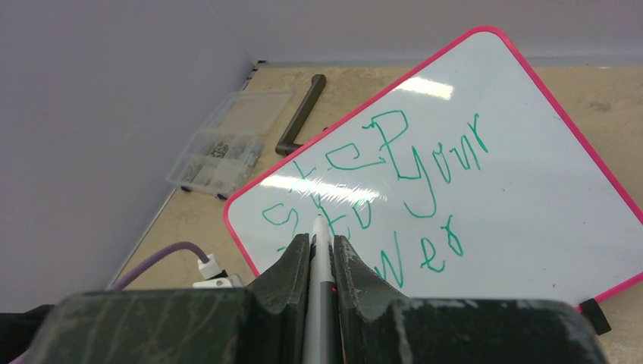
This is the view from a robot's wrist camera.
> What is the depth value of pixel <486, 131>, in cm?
31.6
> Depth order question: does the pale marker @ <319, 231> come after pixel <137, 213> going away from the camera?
nope
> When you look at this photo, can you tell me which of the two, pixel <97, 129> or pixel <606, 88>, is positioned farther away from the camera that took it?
pixel <97, 129>
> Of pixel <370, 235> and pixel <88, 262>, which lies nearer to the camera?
pixel <370, 235>
